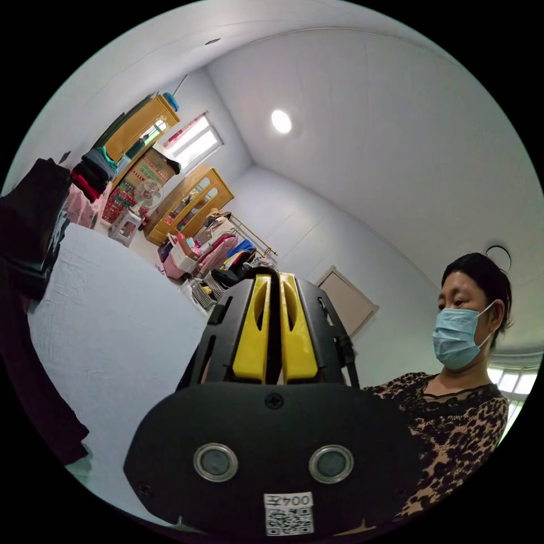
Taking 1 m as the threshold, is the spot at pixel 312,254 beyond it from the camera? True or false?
true

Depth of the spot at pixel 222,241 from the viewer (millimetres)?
2949 mm

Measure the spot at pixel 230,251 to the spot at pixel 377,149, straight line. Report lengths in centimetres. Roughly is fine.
299 cm

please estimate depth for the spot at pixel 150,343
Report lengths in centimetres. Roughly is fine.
62 cm

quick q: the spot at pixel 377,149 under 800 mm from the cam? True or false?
false

